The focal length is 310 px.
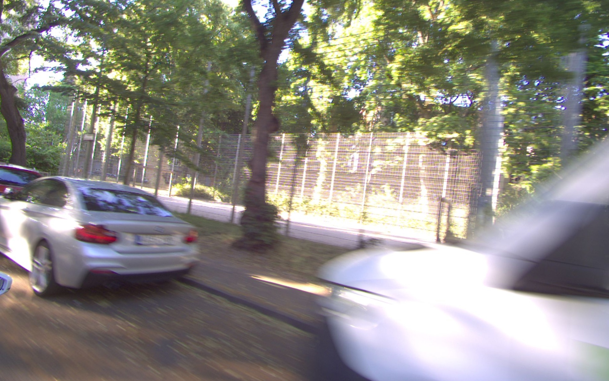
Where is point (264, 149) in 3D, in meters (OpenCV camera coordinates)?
(-0.97, -1.12, 7.30)

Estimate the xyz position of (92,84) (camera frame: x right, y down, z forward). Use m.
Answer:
(-6.78, -3.49, 9.96)

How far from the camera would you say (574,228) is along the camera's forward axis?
41.0 inches

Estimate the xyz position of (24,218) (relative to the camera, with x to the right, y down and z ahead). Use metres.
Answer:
(-3.77, 0.25, 4.18)

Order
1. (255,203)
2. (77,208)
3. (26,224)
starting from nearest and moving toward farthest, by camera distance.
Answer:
(77,208) → (26,224) → (255,203)

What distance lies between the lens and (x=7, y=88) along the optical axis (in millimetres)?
14980

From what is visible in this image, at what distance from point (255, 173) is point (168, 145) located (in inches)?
192

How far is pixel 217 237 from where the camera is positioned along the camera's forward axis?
28.2ft

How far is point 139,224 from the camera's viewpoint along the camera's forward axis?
3800mm

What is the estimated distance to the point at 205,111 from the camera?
41.1 ft

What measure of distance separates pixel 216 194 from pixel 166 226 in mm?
26051

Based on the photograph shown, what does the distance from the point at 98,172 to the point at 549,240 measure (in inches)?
812

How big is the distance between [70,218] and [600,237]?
4.59 metres

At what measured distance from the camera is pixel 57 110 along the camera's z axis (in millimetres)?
52848

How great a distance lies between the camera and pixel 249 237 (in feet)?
23.9

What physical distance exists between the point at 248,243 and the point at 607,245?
21.1 ft

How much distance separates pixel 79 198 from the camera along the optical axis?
3942 millimetres

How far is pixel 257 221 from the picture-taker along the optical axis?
7491mm

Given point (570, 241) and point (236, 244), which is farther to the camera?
point (236, 244)

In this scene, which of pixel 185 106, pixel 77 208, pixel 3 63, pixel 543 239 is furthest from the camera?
pixel 3 63

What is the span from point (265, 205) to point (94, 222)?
4.27m

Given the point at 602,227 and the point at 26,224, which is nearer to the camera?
the point at 602,227

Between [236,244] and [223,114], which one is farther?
[223,114]
